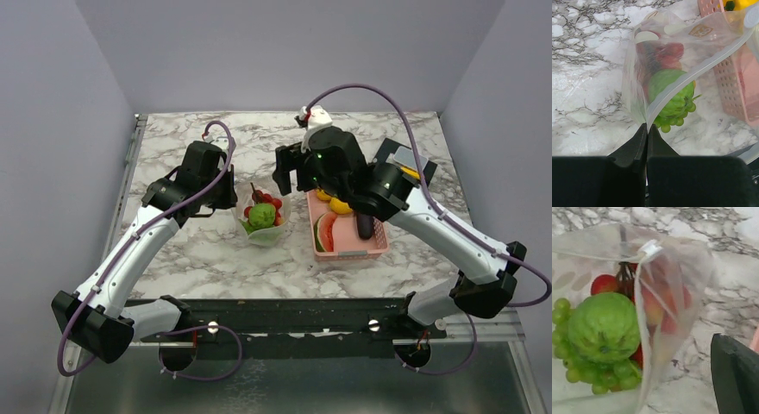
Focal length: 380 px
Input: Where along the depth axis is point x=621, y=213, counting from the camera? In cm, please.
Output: About 51.8 centimetres.
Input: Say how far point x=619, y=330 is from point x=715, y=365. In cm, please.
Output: Close to 21.2 centimetres.
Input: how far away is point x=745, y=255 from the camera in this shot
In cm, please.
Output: It's 49.0 centimetres away.
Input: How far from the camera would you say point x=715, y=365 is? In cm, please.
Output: That's 14.5 centimetres.
